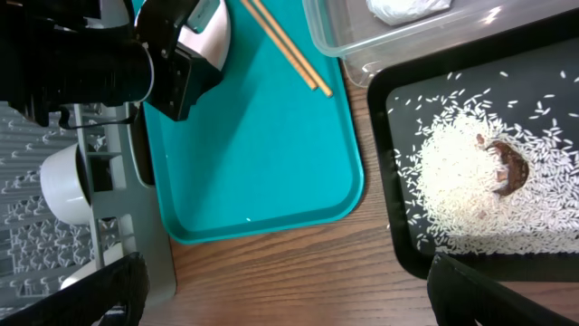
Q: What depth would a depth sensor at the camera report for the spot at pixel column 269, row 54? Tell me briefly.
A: Looks like 36.0 cm.
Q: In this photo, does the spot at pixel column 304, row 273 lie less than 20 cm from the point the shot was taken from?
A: no
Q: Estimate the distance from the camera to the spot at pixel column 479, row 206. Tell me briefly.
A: It's roughly 25.7 cm from the lens.
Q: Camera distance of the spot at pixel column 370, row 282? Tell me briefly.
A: Approximately 30.9 cm.
